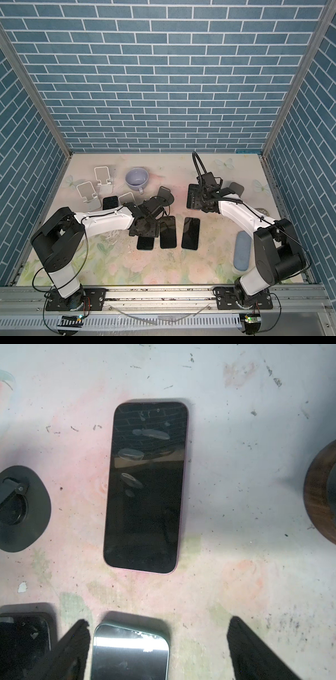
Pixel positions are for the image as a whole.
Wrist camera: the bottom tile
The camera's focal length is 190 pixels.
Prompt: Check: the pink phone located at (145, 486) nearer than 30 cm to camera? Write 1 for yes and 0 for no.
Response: 1

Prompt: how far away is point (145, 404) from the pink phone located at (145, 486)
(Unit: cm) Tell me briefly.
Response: Roughly 7 cm in a straight line.

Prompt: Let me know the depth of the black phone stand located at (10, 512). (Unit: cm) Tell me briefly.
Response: The camera is 19 cm from the black phone stand located at (10, 512).

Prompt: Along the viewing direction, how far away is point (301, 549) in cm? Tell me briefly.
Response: That's 17 cm.

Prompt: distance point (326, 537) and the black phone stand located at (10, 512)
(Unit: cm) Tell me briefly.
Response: That's roughly 30 cm.

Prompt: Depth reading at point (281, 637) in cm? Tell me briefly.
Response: The camera is 16 cm from point (281, 637).

